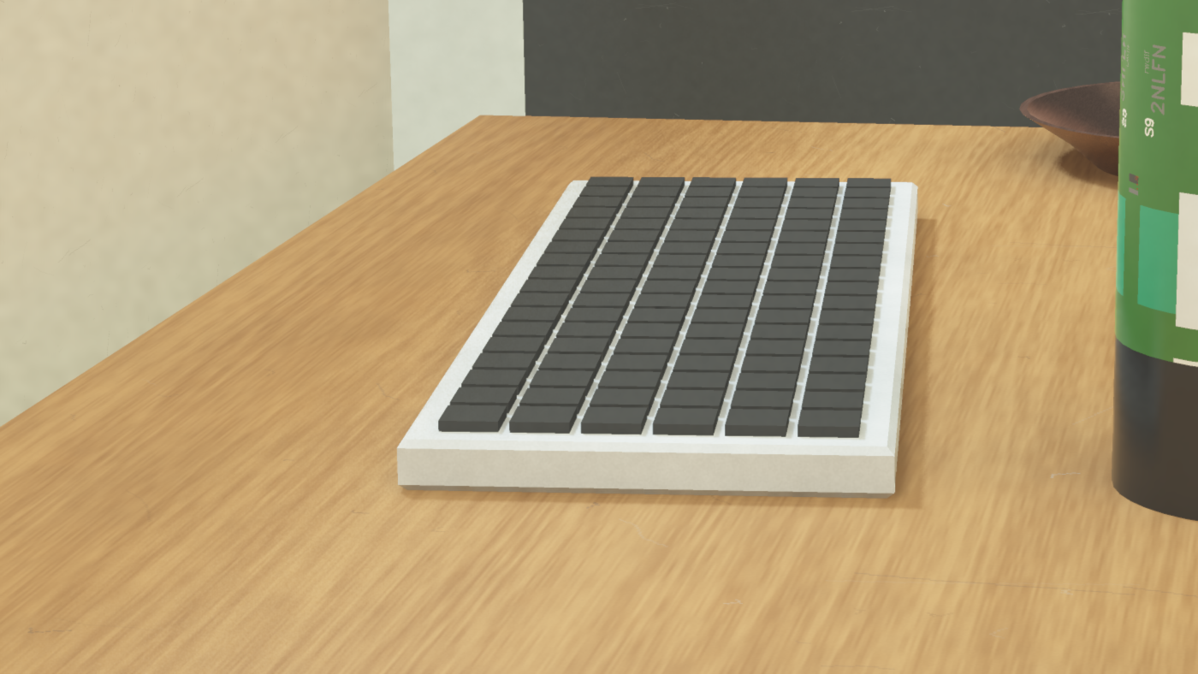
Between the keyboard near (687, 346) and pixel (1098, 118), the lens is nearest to the keyboard near (687, 346).
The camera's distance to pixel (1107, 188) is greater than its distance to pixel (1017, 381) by 28 centimetres.
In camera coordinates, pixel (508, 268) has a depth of 107 centimetres.
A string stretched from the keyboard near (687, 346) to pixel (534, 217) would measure 28 centimetres.
